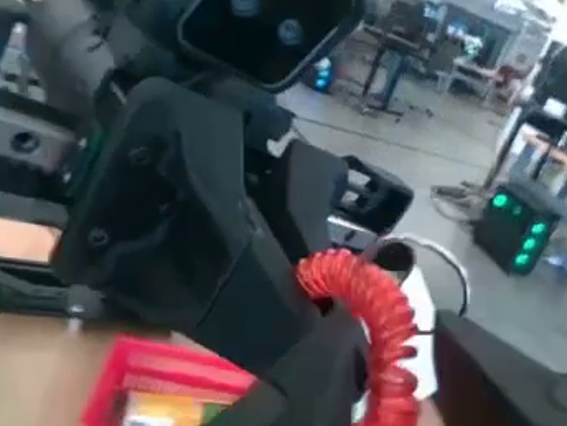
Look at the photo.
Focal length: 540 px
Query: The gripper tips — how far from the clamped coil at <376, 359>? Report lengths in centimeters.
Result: approx 0.8 cm
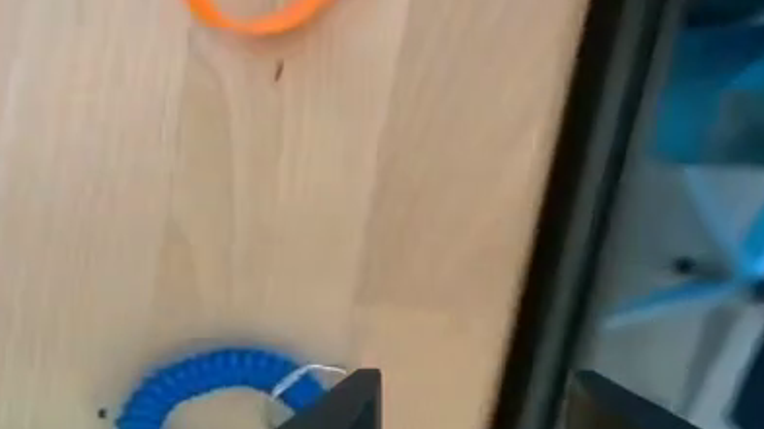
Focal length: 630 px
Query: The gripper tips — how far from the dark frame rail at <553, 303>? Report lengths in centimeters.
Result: approx 7.9 cm
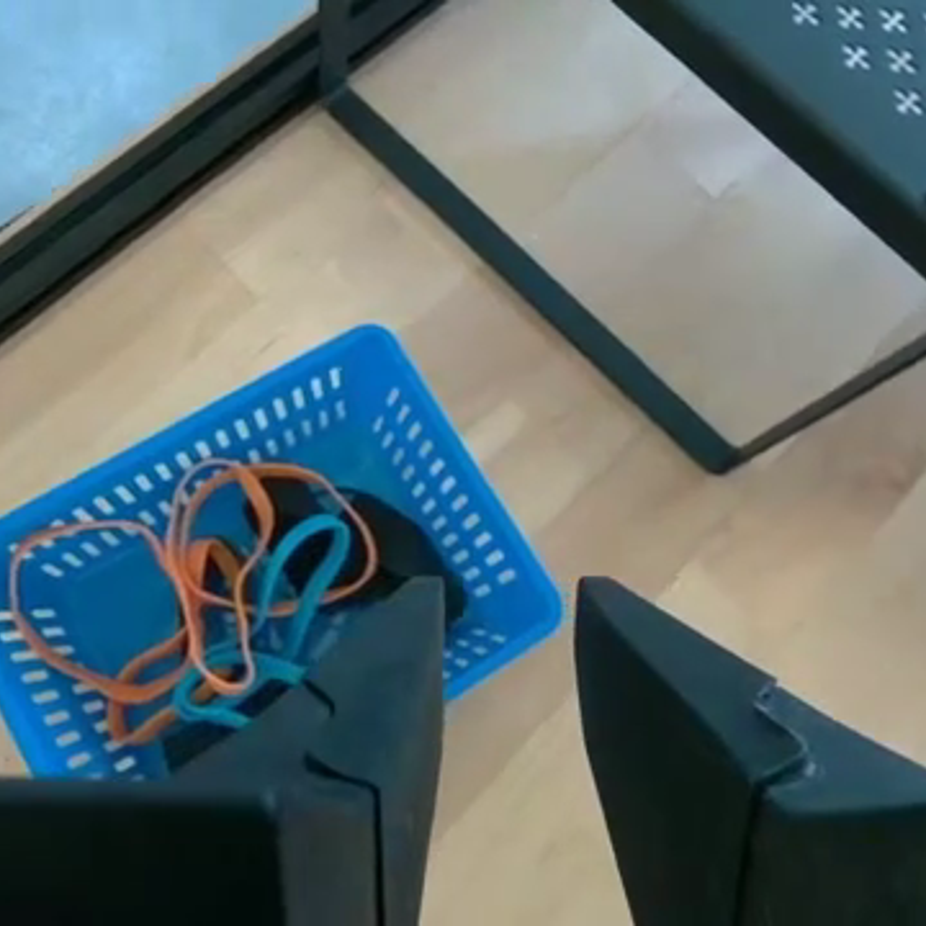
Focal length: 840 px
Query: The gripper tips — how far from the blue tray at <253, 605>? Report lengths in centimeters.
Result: approx 17.5 cm
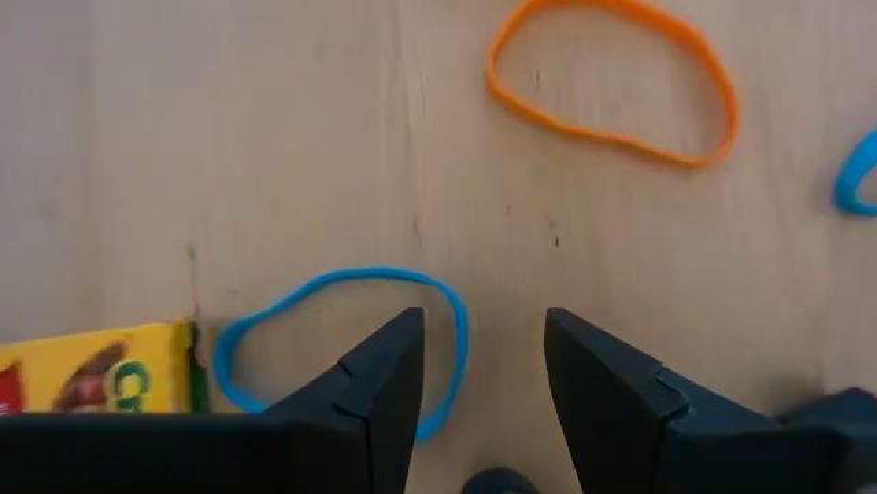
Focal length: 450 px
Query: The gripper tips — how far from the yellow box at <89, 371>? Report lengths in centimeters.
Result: approx 10.2 cm
